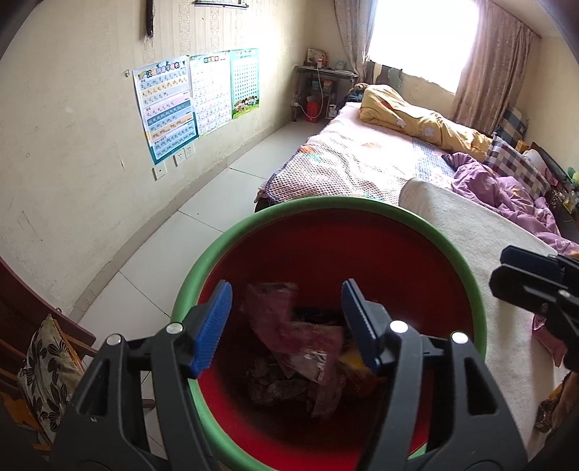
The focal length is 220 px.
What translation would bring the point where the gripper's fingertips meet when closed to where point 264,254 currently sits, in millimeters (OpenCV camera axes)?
(-20, -12, 63)

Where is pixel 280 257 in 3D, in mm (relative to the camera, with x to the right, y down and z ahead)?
(-7, 27, 206)

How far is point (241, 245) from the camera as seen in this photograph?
0.538ft

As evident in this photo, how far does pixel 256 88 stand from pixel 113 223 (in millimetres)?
1541

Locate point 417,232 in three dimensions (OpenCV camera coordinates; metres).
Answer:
(0.121, 0.004, 0.183)

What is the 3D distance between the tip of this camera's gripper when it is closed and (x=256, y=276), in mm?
77

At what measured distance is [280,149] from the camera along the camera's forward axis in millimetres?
1997

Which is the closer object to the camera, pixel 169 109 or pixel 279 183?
pixel 279 183

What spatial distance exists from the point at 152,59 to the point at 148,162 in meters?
0.58

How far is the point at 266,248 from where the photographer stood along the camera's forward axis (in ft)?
0.63

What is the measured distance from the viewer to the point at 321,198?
19.3 centimetres

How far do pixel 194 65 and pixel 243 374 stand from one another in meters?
1.47

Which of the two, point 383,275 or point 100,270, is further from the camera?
point 100,270

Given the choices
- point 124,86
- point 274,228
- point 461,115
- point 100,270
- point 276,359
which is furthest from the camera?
point 461,115

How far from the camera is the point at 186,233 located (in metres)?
1.26

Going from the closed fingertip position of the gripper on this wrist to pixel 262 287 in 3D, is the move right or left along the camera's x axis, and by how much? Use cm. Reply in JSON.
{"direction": "left", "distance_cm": 2.4}

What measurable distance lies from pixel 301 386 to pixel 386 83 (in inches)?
111.68

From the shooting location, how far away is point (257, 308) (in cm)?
21.3

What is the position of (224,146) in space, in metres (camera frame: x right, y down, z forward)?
(-0.501, -0.634, 1.624)

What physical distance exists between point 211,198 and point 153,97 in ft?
2.62

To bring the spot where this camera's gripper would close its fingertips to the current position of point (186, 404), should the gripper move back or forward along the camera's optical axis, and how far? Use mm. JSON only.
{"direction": "back", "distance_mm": 90}

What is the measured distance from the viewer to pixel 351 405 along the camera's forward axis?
0.21 m

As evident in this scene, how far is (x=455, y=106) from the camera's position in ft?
5.72

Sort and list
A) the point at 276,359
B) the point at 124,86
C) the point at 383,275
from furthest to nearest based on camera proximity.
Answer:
the point at 124,86, the point at 276,359, the point at 383,275

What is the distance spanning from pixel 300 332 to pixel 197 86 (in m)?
1.44

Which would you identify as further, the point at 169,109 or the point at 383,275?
the point at 169,109

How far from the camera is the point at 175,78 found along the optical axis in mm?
928
